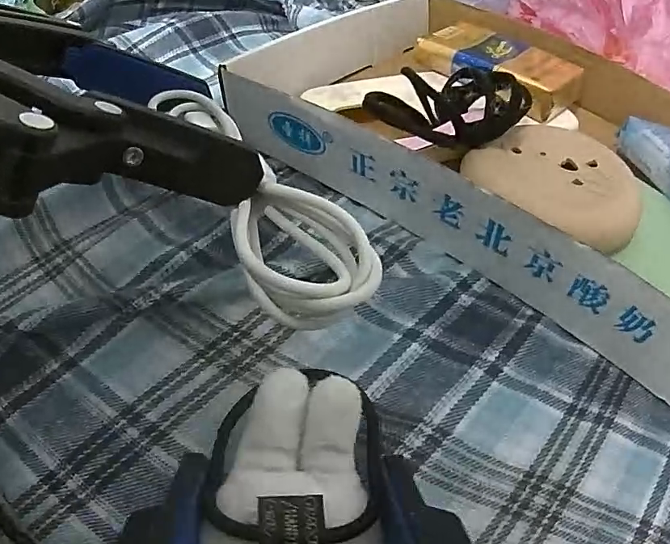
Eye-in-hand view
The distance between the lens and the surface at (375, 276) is 11.7 cm.
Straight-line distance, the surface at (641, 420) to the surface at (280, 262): 13.4 cm.
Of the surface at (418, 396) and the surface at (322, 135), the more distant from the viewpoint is the surface at (322, 135).
